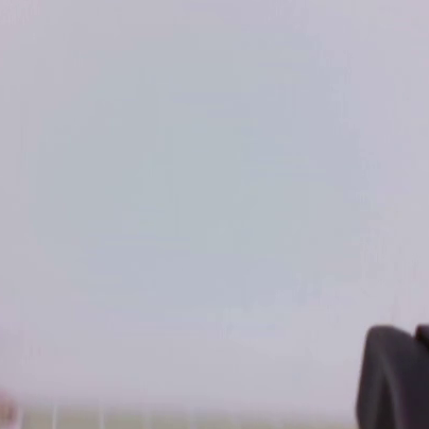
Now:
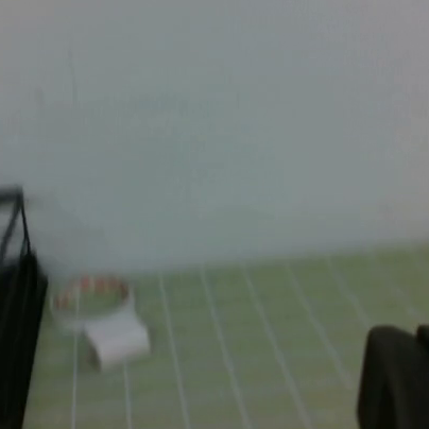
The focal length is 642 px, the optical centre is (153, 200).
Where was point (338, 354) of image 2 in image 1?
out of view
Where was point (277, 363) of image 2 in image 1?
out of view
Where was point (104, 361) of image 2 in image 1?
out of view
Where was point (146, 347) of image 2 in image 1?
out of view
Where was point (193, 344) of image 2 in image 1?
out of view
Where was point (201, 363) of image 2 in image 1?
out of view
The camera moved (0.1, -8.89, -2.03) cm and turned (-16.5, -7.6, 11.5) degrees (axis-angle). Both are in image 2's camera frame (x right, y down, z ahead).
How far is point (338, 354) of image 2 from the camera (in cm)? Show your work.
In image 1: out of view, so can't triangulate
Estimated depth ≈ 59.4 cm
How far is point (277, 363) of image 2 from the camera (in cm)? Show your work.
In image 1: out of view, so can't triangulate
Estimated depth ≈ 58.8 cm
